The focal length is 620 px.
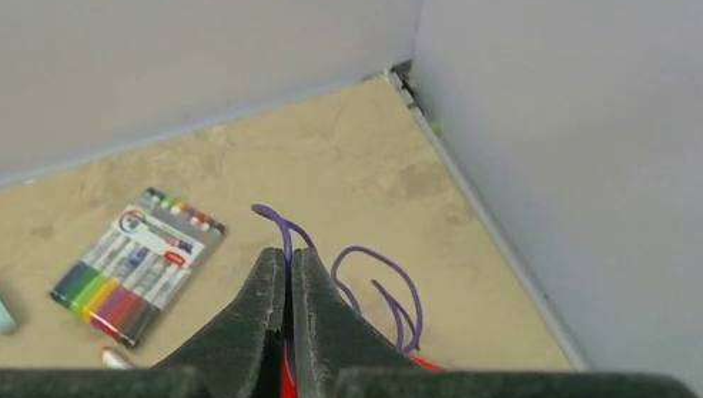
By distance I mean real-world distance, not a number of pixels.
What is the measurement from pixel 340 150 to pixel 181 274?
210mm

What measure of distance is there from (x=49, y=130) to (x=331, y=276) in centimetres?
31.6

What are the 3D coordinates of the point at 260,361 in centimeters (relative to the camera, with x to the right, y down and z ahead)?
(-1.2, 2.1, 8.1)

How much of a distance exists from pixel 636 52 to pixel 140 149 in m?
0.469

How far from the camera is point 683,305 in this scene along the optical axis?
446 millimetres

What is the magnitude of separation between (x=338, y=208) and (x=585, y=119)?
236 millimetres

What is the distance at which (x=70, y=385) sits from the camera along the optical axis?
0.033m

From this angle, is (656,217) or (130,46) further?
(130,46)

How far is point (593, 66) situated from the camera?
0.455 m

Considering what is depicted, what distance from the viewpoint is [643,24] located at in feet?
1.312

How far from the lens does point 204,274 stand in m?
0.561

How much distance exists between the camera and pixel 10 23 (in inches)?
19.28

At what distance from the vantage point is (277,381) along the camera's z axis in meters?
0.078

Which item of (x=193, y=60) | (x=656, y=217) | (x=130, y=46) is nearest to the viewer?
(x=656, y=217)

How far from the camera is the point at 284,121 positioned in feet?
2.196

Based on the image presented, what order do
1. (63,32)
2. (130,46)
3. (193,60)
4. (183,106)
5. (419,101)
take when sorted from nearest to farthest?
(63,32)
(130,46)
(193,60)
(183,106)
(419,101)

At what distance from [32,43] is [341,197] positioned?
1.033 ft

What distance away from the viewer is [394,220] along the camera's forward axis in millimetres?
602

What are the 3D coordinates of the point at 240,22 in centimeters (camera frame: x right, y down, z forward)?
(-10.8, -17.0, 59.0)

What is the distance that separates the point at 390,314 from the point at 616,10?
29.3cm

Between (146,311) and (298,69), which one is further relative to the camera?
(298,69)

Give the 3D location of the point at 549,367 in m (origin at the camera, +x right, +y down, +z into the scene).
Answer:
(0.162, 0.139, 0.527)

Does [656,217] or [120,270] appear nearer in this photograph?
[656,217]
